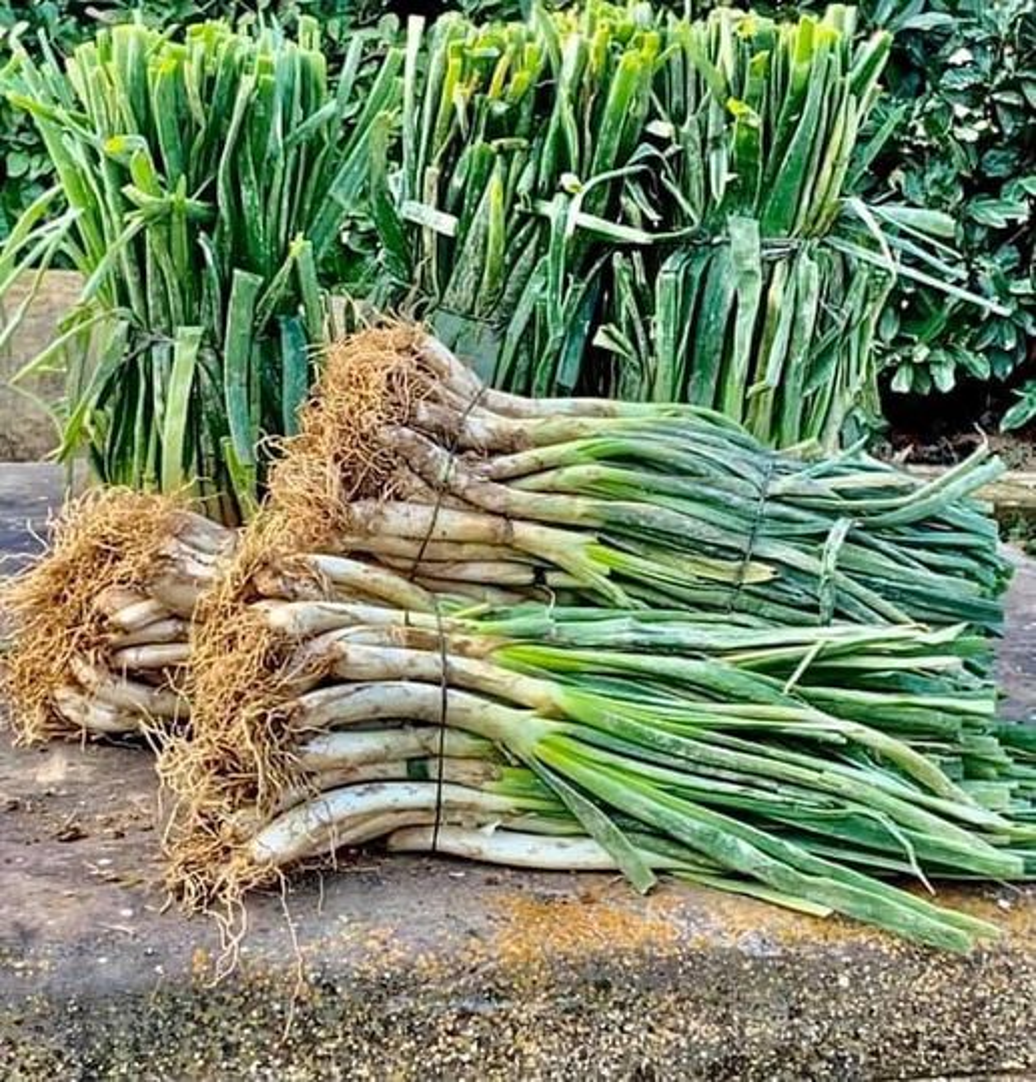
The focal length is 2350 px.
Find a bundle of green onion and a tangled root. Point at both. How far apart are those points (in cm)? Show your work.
Bundle of green onion: at (600, 652), depth ≈ 145.2 cm
Tangled root: at (231, 734), depth ≈ 136.6 cm
Gap in the image plane ≈ 22.2 cm
Depth gap = 145.2 - 136.6 = 8.6 cm
Distance = √(gap in the image plane² + depth gap²) = √(22.2² + 8.6²) = 23.8 cm
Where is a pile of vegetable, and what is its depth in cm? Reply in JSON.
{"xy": [620, 501], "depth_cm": 149.7}
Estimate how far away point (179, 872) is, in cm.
137.4
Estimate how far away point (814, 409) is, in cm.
171.9
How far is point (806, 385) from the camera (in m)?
1.702
